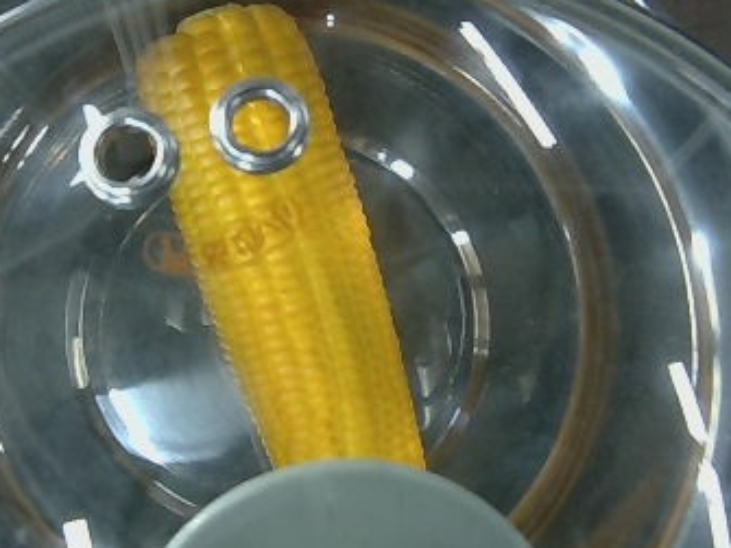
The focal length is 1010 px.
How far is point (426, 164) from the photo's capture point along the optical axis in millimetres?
275

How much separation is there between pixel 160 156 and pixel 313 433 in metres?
0.079

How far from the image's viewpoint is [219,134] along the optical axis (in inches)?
9.62

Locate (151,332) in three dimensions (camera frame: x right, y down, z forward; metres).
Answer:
(-0.059, 0.016, 0.277)

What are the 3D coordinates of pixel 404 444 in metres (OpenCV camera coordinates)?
(0.010, 0.046, 0.278)

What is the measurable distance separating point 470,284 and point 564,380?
3.7 centimetres

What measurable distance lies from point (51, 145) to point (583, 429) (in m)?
0.163

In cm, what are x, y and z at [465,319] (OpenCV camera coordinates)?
(2.8, 1.3, 29.0)

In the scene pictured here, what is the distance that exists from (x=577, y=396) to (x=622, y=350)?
0.019 meters

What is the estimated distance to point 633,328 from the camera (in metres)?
0.275

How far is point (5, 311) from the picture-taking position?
0.854 ft

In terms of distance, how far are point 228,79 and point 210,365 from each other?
0.280 ft

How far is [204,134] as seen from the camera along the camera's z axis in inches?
9.82

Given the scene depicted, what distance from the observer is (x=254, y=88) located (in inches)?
9.60

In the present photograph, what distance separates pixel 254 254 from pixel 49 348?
0.211 ft

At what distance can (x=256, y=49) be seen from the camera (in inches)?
9.83

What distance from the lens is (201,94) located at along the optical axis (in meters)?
0.248

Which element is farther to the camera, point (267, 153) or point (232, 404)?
point (232, 404)

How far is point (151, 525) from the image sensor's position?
11.28 inches
